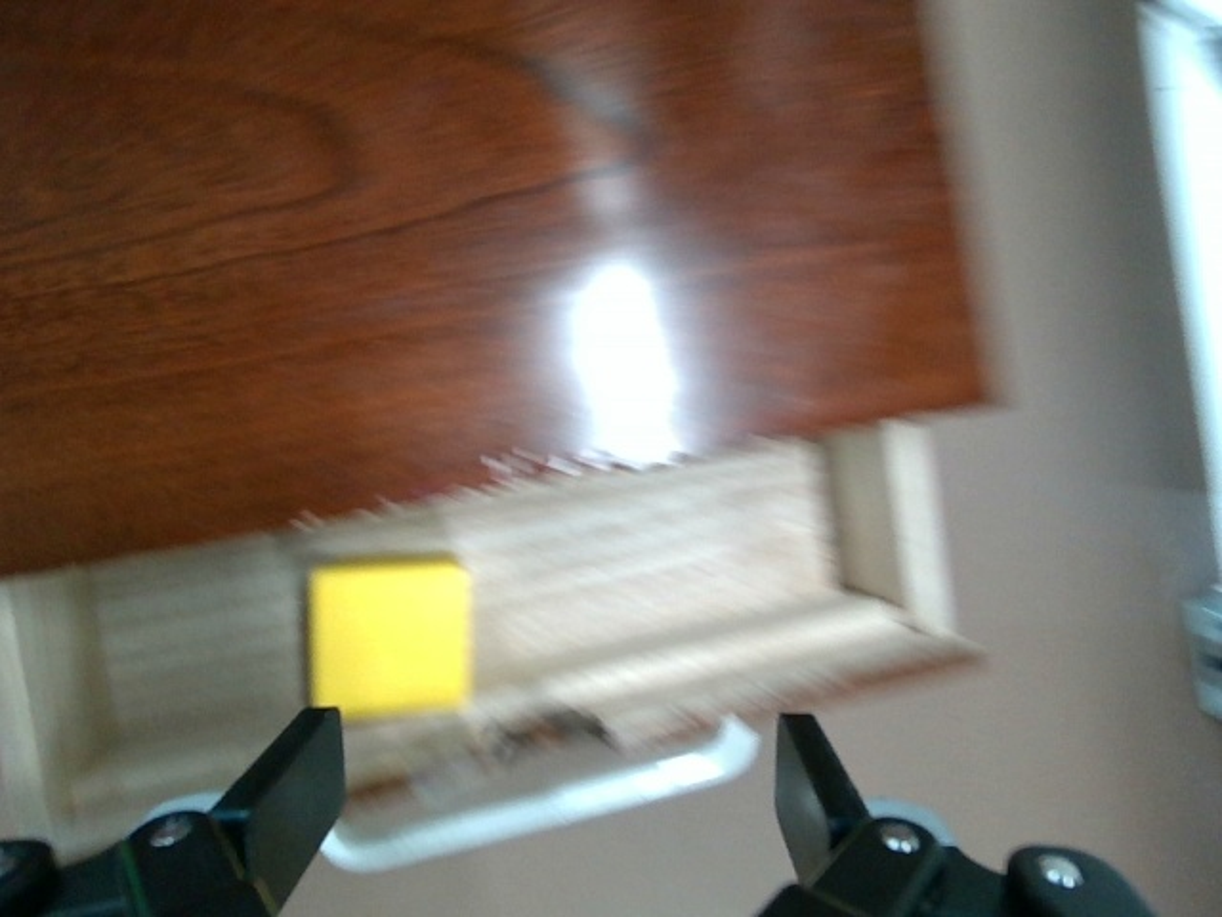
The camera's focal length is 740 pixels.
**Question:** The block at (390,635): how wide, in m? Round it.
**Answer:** 0.06

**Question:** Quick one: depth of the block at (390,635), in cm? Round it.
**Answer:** 26

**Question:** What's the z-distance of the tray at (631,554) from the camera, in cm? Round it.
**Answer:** 32

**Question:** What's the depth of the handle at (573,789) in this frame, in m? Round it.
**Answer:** 0.28

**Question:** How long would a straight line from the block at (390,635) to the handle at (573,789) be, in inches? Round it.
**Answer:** 4

